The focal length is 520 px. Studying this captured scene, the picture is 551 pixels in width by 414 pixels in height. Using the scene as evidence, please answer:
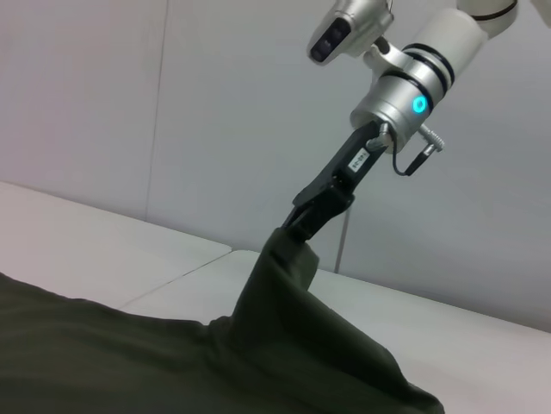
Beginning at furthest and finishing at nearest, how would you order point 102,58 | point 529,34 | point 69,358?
point 102,58
point 529,34
point 69,358

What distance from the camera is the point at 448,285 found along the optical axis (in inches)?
31.85

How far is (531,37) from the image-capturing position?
71.4 centimetres

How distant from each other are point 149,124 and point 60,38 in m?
0.236

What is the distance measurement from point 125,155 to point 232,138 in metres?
0.221

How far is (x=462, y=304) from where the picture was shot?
803 millimetres

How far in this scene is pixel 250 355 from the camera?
1.651 ft

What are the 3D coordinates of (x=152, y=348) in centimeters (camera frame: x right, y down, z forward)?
(-11.3, 13.4, 51.1)

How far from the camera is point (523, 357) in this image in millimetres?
651

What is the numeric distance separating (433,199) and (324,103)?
0.739 ft

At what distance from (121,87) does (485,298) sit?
705 mm

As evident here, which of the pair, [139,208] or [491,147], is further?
[139,208]

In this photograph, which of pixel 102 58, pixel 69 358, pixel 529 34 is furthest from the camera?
pixel 102 58

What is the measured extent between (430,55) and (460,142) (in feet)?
1.009

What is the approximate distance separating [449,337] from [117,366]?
0.419 m

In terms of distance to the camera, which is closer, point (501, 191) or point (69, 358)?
point (69, 358)

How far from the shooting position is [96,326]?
543 mm

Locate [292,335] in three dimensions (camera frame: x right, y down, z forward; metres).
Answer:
(0.021, 0.117, 0.492)

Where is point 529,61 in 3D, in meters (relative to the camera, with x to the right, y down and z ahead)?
(0.353, -0.202, 0.721)

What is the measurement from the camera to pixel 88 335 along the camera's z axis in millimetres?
525

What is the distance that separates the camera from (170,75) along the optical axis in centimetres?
91.3

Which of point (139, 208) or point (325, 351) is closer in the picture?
point (325, 351)

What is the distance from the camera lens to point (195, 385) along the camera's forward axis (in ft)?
1.529
